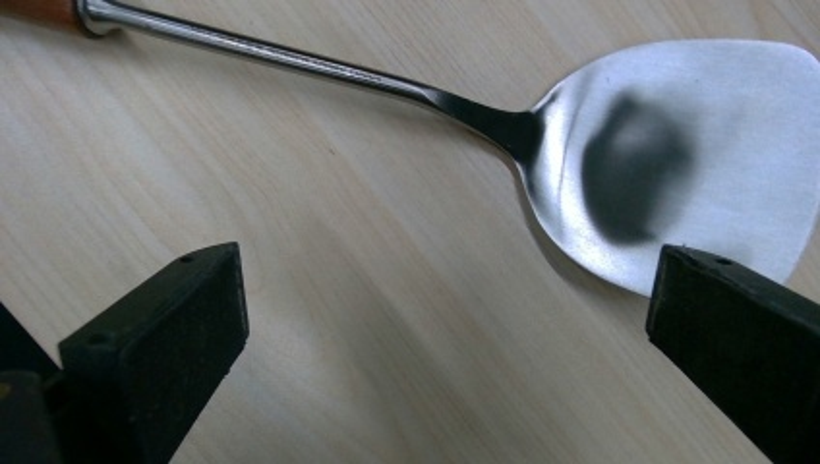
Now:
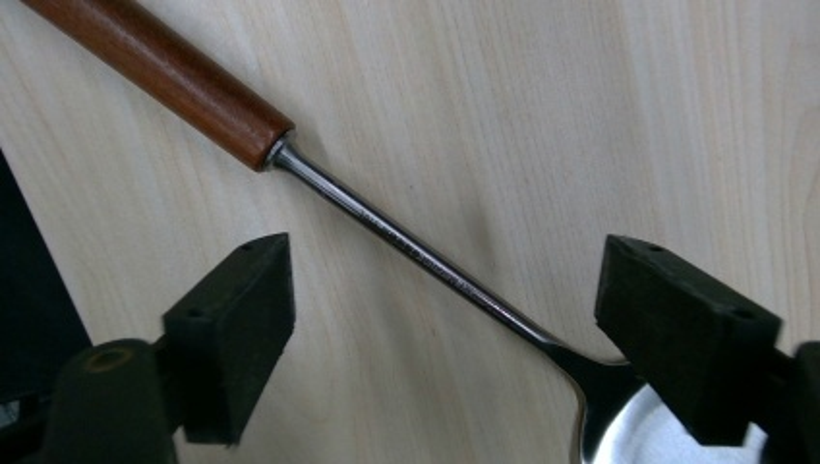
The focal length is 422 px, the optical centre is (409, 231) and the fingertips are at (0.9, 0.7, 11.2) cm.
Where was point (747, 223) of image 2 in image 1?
out of view
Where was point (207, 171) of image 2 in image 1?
[54, 77]
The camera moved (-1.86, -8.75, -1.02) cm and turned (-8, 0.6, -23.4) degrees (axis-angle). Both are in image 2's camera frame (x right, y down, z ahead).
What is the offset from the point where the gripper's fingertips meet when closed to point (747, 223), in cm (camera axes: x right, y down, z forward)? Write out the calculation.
In image 1: out of view, so can't triangulate
Depth ≈ 14.3 cm
Right of the camera = (x − centre x) × depth ÷ focal length = (747 − 409) × 14.3 ÷ 422 = 11.5 cm
Down from the camera = (y − centre y) × depth ÷ focal length = (223 − 231) × 14.3 ÷ 422 = -0.3 cm
From the fingertips = (right, down, depth) − fingertips = (11.5, -0.3, 14.3) − (0.9, 0.7, 11.2) = (10.6, -1.0, 3.1) cm
Between the fingers? no
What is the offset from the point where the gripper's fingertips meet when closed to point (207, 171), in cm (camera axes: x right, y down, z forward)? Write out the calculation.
In image 1: (54, 77)
Lens distortion: small
Corrected for the turn = (54, 77) rotated by (8, -0.6, 23.4) degrees = (126, -141)
Shift in y = -141 − 171 = -312 px
Pixels from centre = -141 − 231 = -372 px
Depth = (focal length × move down − pixels from centre × move ahead) ÷ shift = (422 × (-8.75) − (-372) × (-1.02)) ÷ (-312) = (-3692.5 − 379.44) ÷ (-312) = -4071.94 ÷ (-312) = 13.1 cm
Right of the camera = (x − centre x) × depth ÷ focal length = (207 − 409) × 13.1 ÷ 422 = -6.3 cm
Down from the camera = (y − centre y) × depth ÷ focal length = (171 − 231) × 13.1 ÷ 422 = -1.9 cm
From the fingertips = (right, down, depth) − fingertips = (-6.3, -1.9, 13.1) − (0.9, 0.7, 11.2) = (-7.2, -2.6, 1.9) cm
Between the fingers? no
